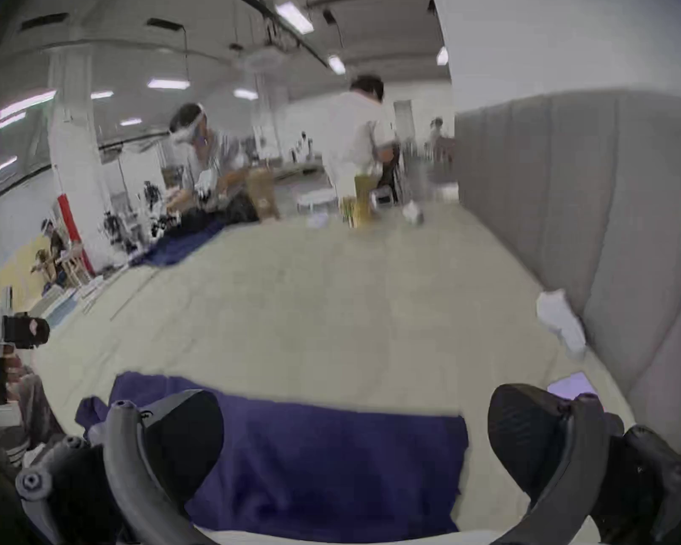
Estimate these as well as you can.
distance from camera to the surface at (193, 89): 639 cm
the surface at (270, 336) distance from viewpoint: 42 cm
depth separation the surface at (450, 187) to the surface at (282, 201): 140 cm
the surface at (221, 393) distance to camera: 31 cm
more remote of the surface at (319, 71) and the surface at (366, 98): the surface at (319, 71)
